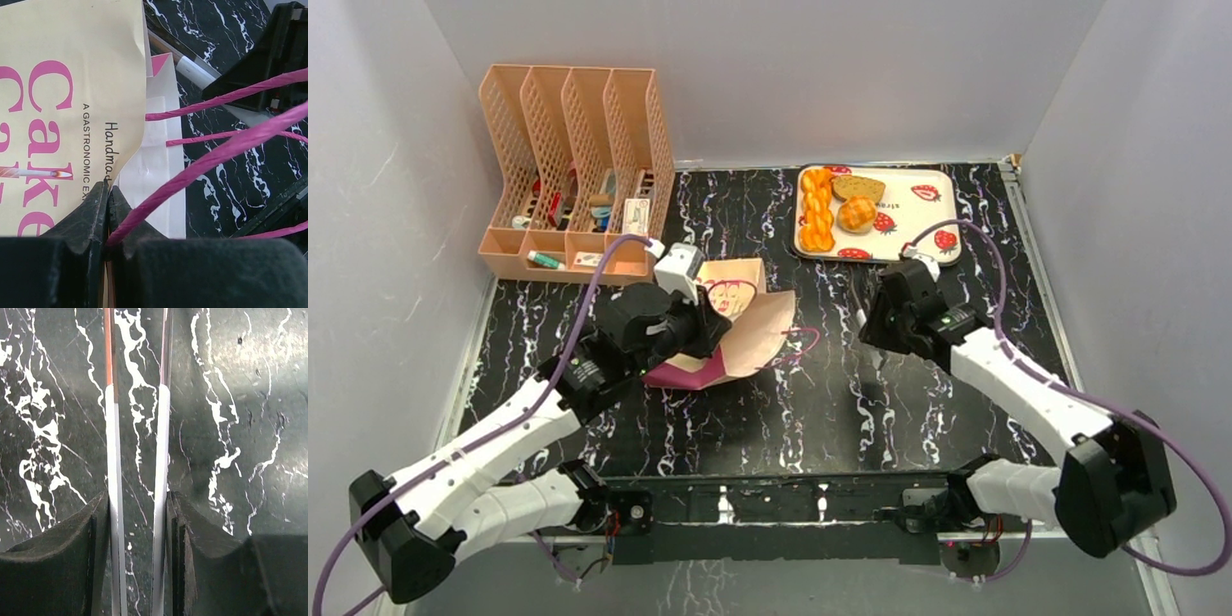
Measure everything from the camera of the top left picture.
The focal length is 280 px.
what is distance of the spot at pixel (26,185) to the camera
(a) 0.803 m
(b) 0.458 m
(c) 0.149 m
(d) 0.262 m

c

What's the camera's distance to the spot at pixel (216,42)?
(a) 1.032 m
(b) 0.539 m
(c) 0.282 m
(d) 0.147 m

b

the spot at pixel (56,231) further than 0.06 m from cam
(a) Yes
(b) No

a

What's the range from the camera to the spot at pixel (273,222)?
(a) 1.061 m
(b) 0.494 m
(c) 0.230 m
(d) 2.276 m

b

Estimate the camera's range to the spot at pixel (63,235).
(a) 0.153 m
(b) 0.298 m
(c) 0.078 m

c

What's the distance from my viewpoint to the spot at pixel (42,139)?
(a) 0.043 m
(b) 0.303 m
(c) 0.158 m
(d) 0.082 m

c

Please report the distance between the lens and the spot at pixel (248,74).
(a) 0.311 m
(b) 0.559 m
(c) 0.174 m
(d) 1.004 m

a

